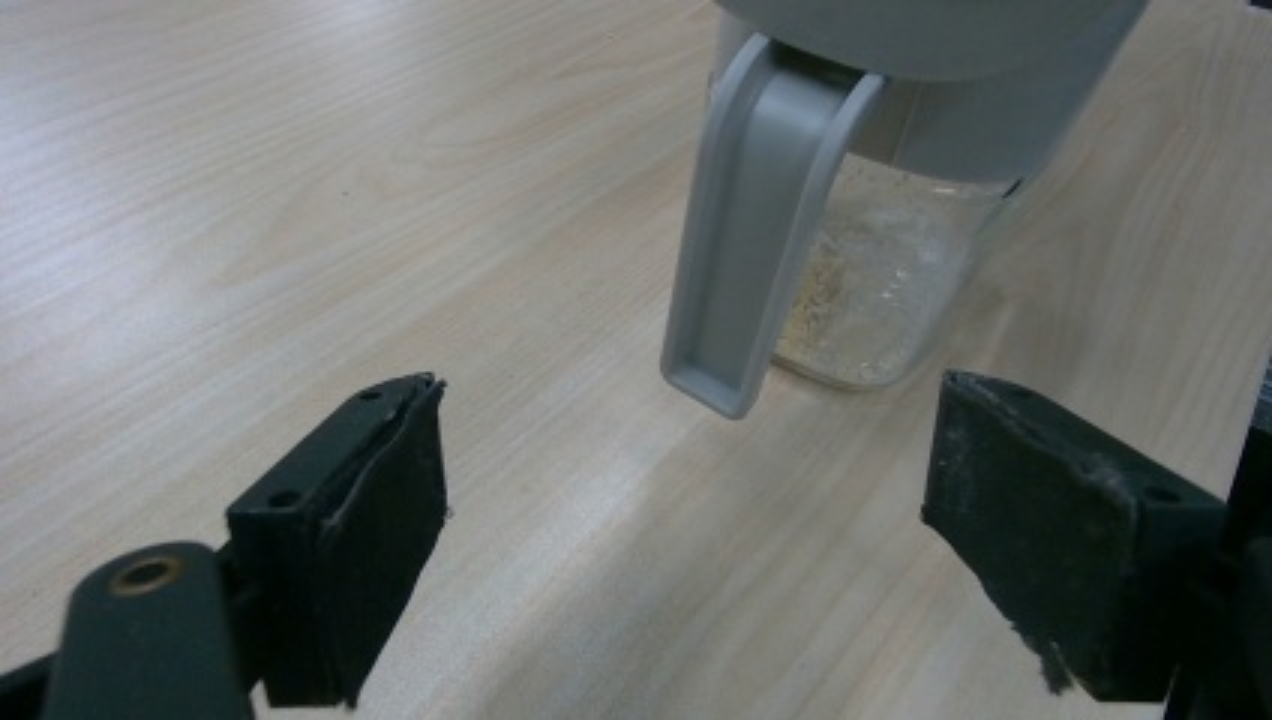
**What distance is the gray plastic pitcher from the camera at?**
102 mm

